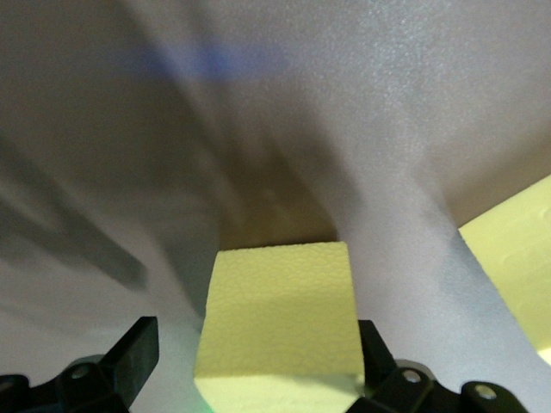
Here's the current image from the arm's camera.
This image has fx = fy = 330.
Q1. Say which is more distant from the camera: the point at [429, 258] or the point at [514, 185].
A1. point at [429, 258]

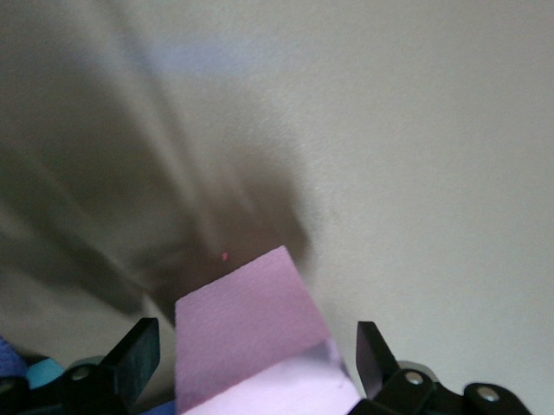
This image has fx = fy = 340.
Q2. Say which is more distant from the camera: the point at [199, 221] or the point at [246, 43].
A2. point at [199, 221]

